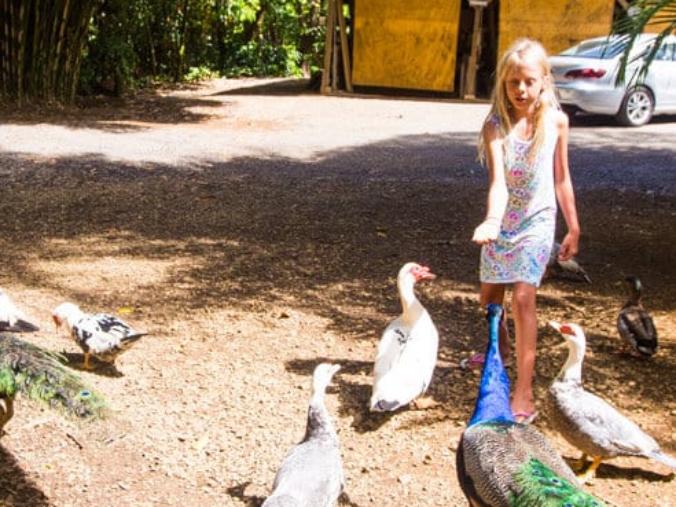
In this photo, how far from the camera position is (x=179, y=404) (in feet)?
17.8

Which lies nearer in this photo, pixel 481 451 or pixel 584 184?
pixel 481 451

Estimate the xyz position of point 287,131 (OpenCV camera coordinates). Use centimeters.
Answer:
(-83, -200, 1664)

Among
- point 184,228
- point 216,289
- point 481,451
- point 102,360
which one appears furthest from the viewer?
point 184,228

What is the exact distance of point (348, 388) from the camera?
18.8 ft

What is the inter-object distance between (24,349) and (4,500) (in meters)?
0.66

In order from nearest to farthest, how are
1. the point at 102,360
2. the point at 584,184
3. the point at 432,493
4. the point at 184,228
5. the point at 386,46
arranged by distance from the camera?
the point at 432,493 → the point at 102,360 → the point at 184,228 → the point at 584,184 → the point at 386,46

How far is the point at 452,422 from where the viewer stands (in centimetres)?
534

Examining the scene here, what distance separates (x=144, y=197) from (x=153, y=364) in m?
5.17

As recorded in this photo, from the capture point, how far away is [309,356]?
6.23 metres

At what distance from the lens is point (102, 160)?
12945mm

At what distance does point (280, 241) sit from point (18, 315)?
12.2 feet

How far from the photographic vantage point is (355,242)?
9163mm

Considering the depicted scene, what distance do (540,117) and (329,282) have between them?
3174 millimetres

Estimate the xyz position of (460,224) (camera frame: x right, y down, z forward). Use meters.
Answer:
(1.19, -0.28, 9.94)

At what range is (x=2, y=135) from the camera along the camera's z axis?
46.8 ft

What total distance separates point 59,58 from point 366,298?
12.0 m

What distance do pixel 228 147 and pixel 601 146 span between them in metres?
5.57

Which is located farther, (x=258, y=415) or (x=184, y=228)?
(x=184, y=228)

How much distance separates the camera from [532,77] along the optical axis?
15.9 feet

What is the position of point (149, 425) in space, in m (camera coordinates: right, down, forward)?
(-0.97, 0.88, 5.14)

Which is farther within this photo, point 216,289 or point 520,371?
point 216,289

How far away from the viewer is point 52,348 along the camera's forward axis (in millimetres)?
6089
